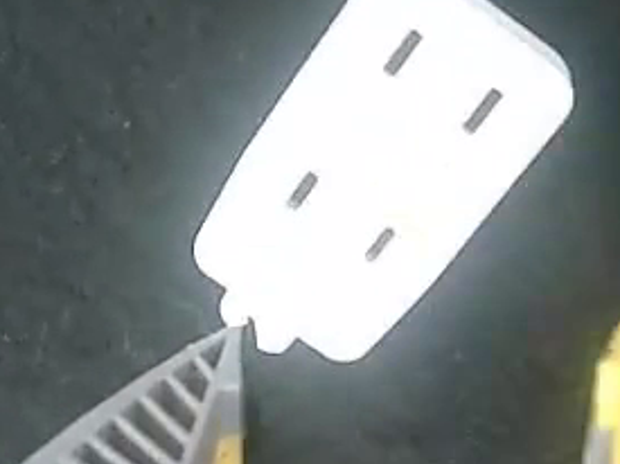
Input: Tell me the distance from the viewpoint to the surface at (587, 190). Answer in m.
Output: Maybe 0.146m.
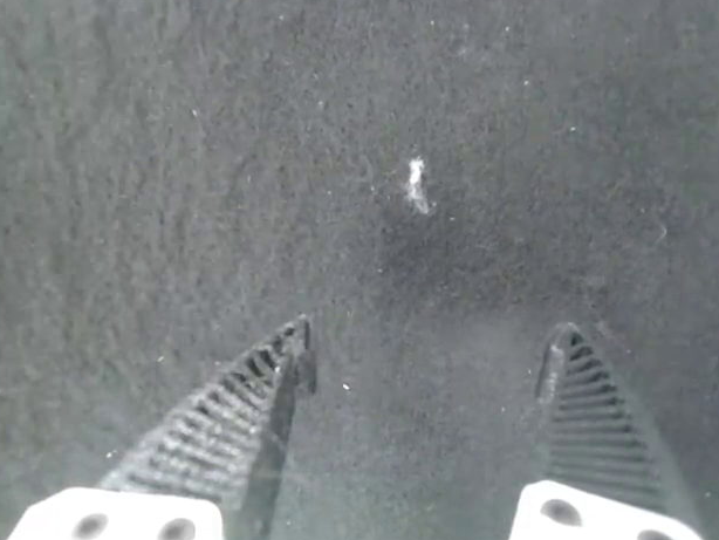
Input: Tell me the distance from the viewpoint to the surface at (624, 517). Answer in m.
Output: Maybe 0.074m.
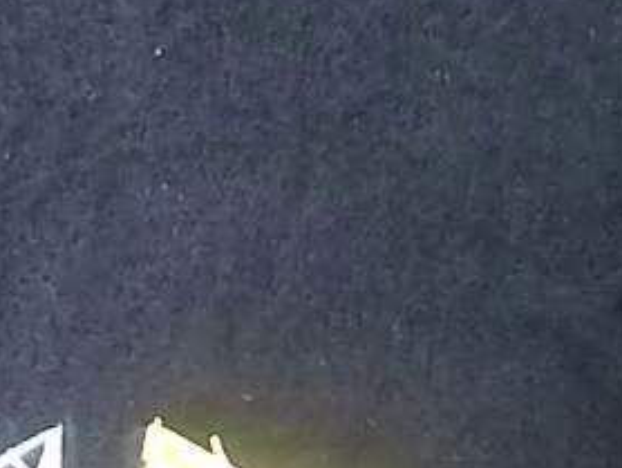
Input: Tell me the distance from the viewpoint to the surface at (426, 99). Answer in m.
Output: Maybe 0.153m.
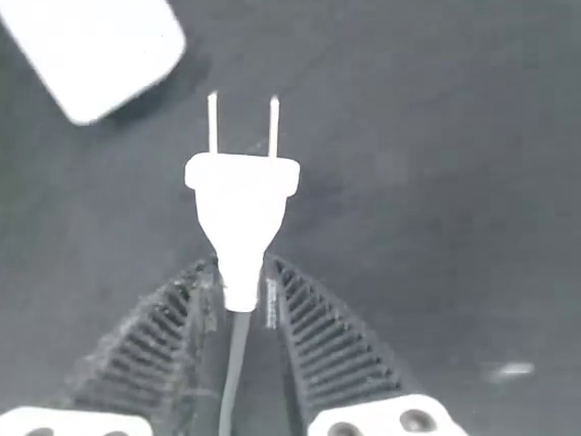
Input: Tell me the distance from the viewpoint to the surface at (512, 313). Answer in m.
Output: Maybe 0.190m.
